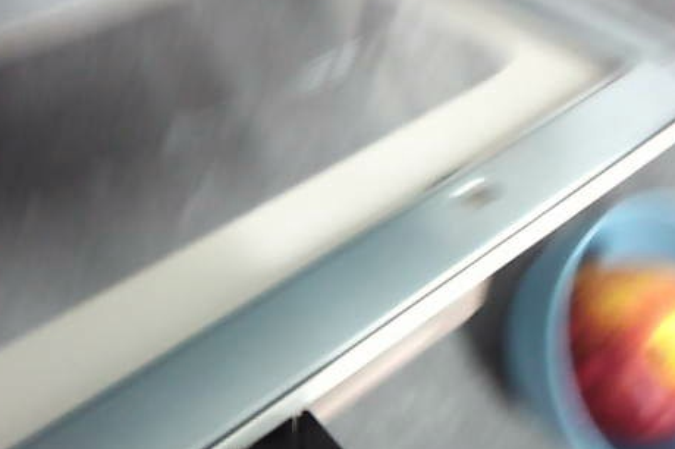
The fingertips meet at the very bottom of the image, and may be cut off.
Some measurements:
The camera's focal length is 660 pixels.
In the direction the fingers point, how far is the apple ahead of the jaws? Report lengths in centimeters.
To be level with the apple, the gripper must still advance 12.5 cm.
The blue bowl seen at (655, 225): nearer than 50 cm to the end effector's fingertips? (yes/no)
Yes
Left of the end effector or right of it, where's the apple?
To line up with the apple, the gripper must shift right.
